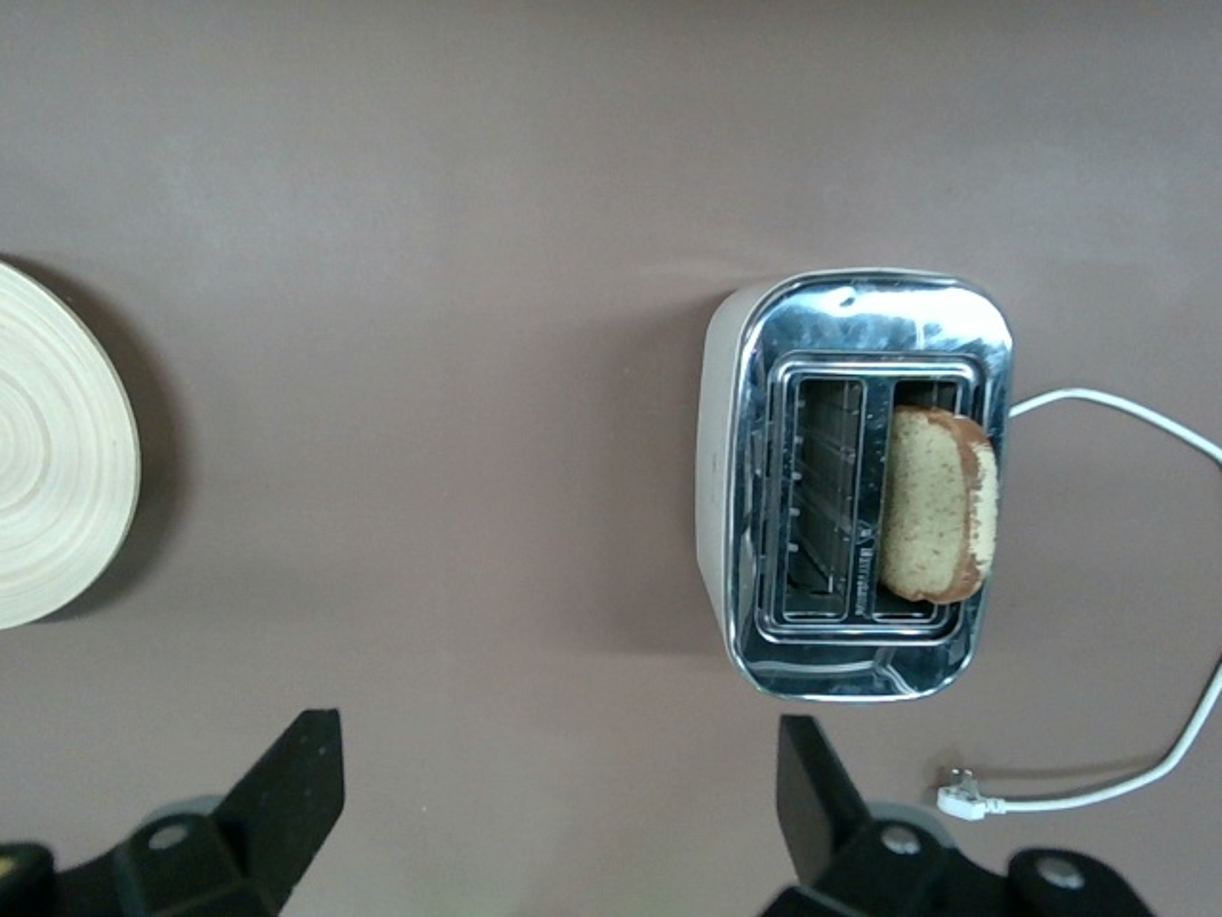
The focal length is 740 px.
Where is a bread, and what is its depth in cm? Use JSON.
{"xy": [940, 497], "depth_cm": 38.6}
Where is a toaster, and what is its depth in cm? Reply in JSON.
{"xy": [812, 354], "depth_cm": 39.5}
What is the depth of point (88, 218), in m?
0.55
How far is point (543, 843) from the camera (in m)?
0.66
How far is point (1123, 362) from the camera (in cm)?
57.6
